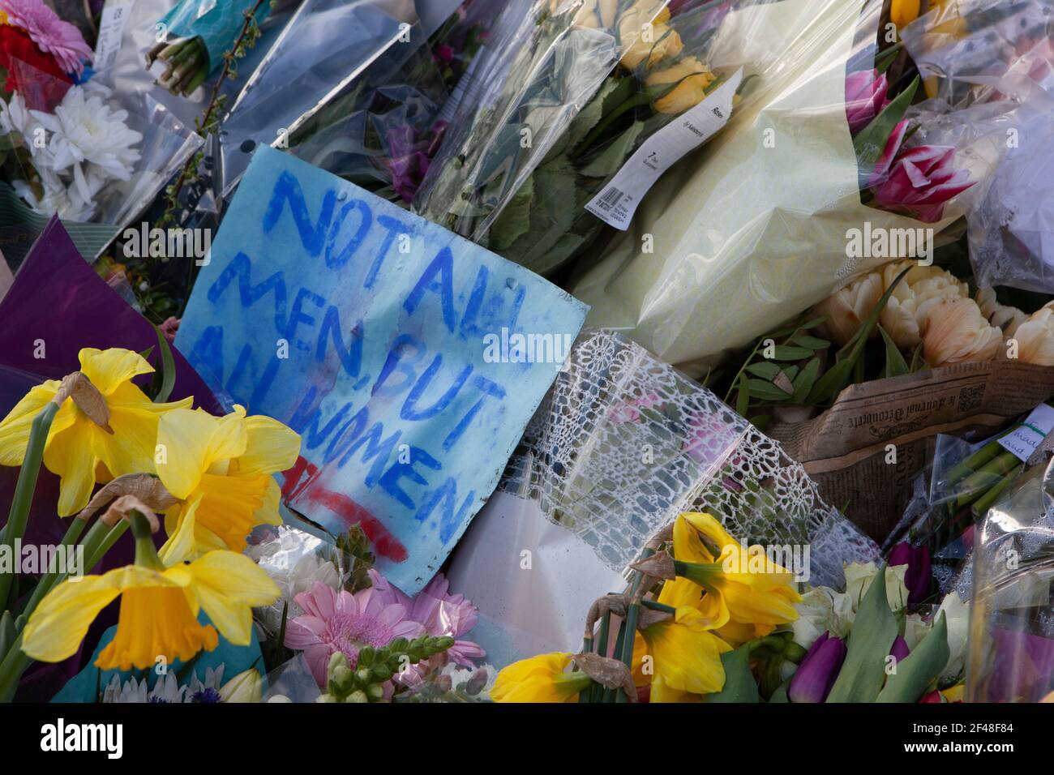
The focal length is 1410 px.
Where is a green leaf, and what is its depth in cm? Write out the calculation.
Position in the image: (867, 648)
Opposite edges: (853, 701), (884, 564)
Size in the image = sqrt((884 - 853)^2 + (701 - 564)^2) = 140 px
Actual size ≈ 5.6 cm
Distance = focal length * actual size / size in the image = 1410 * 5.6 / 140 = 56.4 cm
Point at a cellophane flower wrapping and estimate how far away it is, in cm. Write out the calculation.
Position in the image: (628, 494)
Opposite edges: (454, 554), (780, 447)
Size in the image = sqrt((780 - 454)^2 + (554 - 447)^2) = 343 px
Actual size ≈ 16.2 cm
Distance = focal length * actual size / size in the image = 1410 * 16.2 / 343 = 66.6 cm
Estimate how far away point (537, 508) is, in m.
0.679
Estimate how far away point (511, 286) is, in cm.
71.1
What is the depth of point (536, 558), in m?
0.667
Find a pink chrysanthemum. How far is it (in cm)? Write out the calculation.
Position in the image: (344, 625)
Opposite edges: (285, 634), (422, 625)
Size in the image = sqrt((422 - 285)^2 + (634 - 625)^2) = 137 px
Actual size ≈ 5.8 cm
Distance = focal length * actual size / size in the image = 1410 * 5.8 / 137 = 59.7 cm
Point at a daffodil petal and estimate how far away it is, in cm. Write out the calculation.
Position in the image: (77, 610)
Opposite edges: (22, 648), (141, 567)
Size in the image = sqrt((141 - 22)^2 + (648 - 567)^2) = 144 px
Actual size ≈ 4.7 cm
Distance = focal length * actual size / size in the image = 1410 * 4.7 / 144 = 46.0 cm
